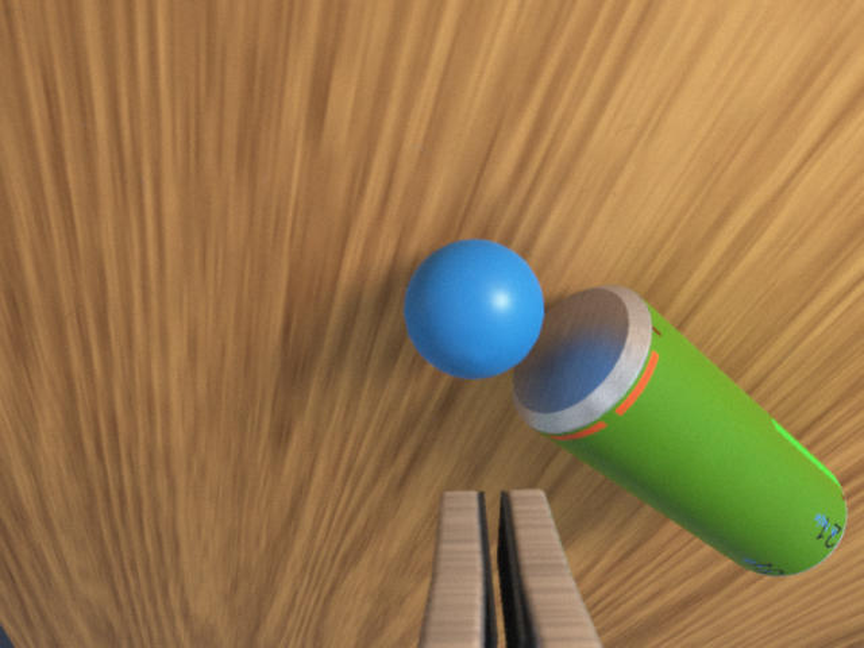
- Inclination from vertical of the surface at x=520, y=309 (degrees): 38
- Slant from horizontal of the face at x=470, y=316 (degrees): 36
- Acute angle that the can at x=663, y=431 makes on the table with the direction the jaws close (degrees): 43
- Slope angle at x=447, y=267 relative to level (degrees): 78
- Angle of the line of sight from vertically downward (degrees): 42
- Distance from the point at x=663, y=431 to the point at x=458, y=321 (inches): 3
